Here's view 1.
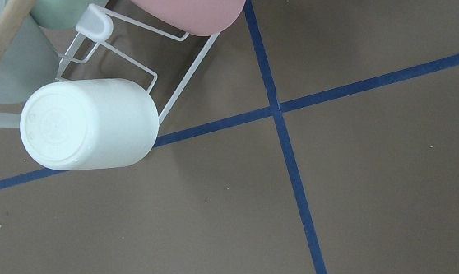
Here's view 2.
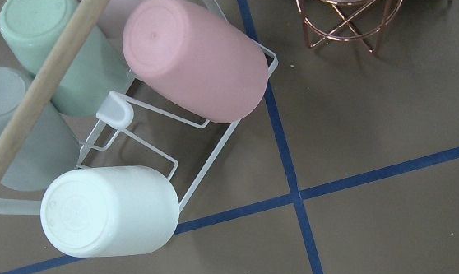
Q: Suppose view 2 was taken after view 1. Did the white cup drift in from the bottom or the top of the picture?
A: The top
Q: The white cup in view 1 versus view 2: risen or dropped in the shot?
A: Risen
